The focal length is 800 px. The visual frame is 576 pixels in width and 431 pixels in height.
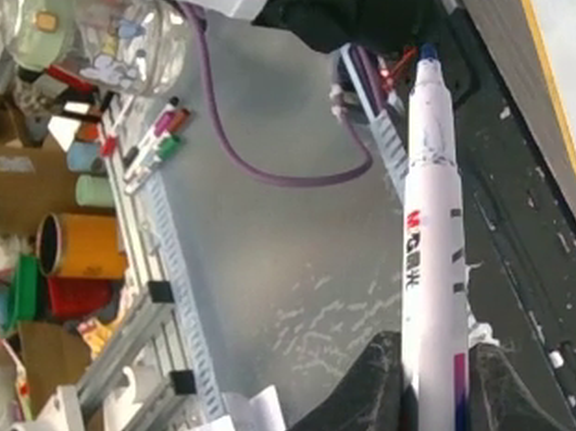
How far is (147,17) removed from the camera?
97.0 cm

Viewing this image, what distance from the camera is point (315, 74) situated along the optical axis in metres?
0.761

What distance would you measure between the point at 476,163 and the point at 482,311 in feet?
0.358

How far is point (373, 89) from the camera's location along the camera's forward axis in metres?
0.686

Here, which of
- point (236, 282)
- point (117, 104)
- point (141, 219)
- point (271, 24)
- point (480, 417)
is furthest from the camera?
point (117, 104)

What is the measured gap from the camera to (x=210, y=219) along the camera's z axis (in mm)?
907

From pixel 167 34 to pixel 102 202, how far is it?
7.546 feet

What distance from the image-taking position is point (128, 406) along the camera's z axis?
102.0 cm

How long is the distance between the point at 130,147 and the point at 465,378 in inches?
39.35

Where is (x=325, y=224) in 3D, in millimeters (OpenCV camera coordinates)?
(36, 9, 730)

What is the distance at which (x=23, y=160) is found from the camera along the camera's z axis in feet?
10.487

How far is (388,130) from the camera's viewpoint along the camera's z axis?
66.7 cm

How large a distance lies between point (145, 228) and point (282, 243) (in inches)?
12.00

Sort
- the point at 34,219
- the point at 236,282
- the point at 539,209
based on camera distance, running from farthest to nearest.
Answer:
the point at 34,219 → the point at 236,282 → the point at 539,209

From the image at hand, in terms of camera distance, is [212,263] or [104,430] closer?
[212,263]

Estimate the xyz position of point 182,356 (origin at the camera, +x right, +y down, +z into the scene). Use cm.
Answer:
(-11.3, 15.9, 93.5)

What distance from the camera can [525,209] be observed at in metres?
0.539

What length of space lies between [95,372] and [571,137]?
78.8 centimetres

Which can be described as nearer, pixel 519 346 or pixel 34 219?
pixel 519 346

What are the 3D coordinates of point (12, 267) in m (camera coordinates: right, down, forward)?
(-0.992, 0.198, 3.214)

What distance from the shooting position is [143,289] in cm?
97.7

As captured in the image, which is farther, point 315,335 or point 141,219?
point 141,219

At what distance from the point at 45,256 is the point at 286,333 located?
2.551m
